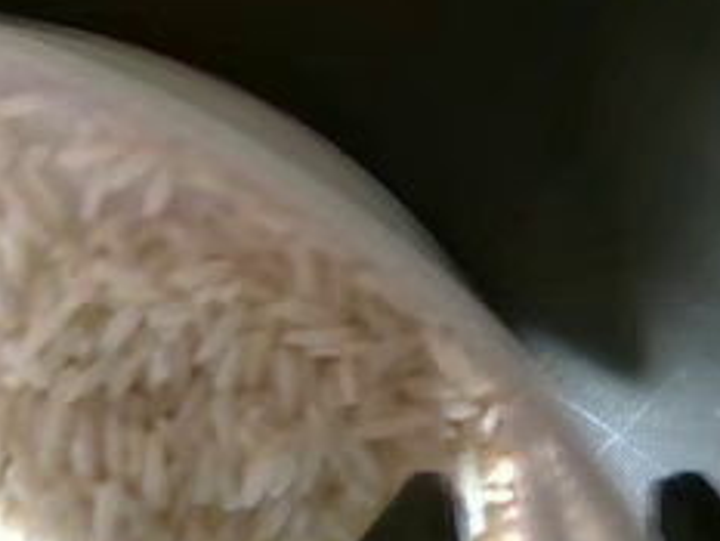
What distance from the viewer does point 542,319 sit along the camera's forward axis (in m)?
0.106

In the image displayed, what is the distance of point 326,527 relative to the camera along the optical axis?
0.322ft

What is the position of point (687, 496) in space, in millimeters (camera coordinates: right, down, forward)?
(27, 19, 83)

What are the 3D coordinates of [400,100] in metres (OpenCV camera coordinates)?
(0.004, -0.017, 0.098)

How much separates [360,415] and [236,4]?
0.130ft

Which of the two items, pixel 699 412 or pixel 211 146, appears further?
pixel 699 412

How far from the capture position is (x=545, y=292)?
105mm

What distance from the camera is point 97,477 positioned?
0.329 ft

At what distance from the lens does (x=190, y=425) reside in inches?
3.85

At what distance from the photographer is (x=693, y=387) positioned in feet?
0.356

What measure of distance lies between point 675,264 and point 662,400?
0.054 ft

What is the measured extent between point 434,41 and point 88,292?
3.8 centimetres

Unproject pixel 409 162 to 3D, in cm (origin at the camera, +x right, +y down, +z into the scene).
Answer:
(0.5, -1.1, 10.0)

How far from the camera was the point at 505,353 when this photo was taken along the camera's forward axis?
0.097 meters

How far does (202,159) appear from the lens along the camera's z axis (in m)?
0.089

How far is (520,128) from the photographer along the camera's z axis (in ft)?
0.321

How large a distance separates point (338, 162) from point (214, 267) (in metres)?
0.016
